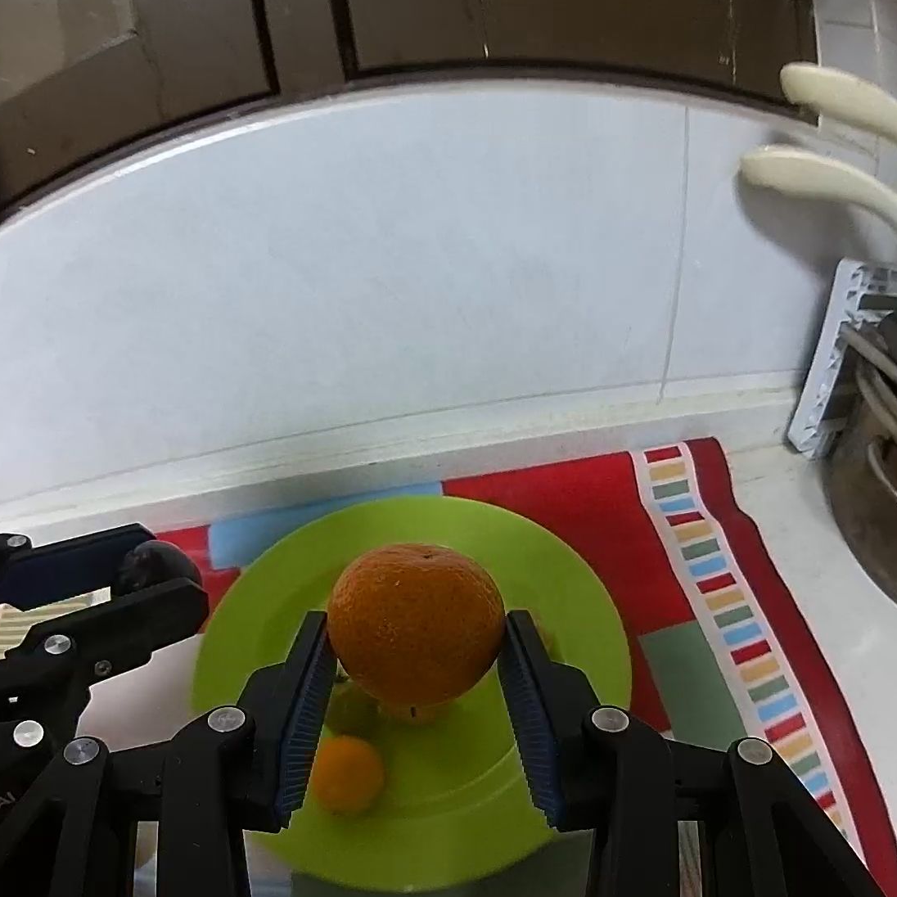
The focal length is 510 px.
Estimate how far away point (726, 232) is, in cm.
23.2
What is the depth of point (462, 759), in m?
0.206
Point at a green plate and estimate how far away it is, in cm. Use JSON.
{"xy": [452, 818], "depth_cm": 18.2}
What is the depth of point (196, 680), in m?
0.233
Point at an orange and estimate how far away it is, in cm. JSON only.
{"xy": [416, 618], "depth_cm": 9.7}
